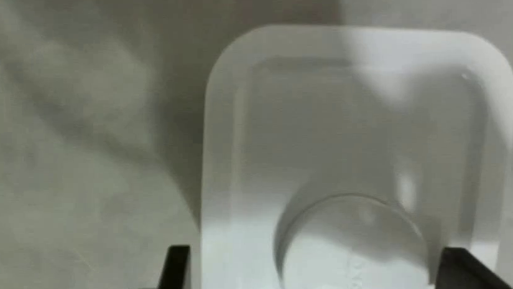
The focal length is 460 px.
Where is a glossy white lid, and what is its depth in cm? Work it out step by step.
Position in the image: (351, 152)
Edges: (202, 190), (501, 205)
Apparent span = sqrt((501 - 202)^2 + (205 - 190)^2) = 299 px
True span ≈ 10.7 cm
Depth = focal length * true span / apparent span = 460 * 10.7 / 299 = 16.5 cm
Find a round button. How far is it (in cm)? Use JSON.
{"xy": [355, 267], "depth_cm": 16.2}
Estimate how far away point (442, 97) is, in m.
0.15
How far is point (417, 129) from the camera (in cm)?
15.7
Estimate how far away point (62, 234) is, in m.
0.33
